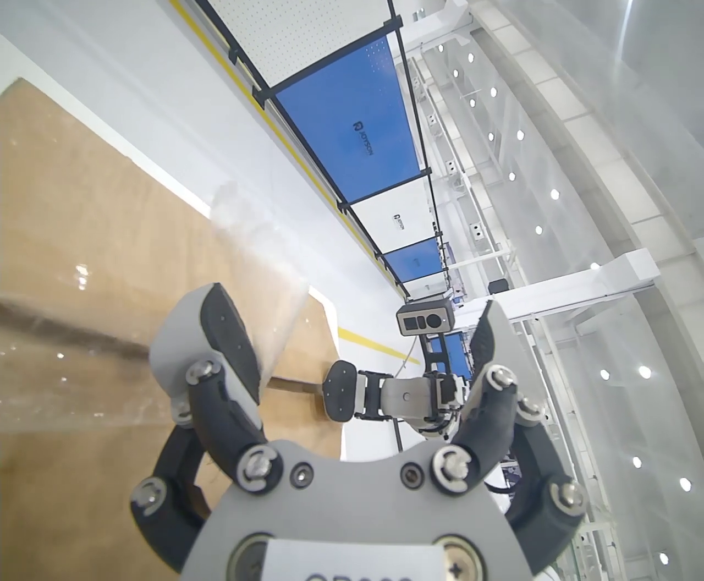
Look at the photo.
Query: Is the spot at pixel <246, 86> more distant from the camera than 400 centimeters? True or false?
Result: false
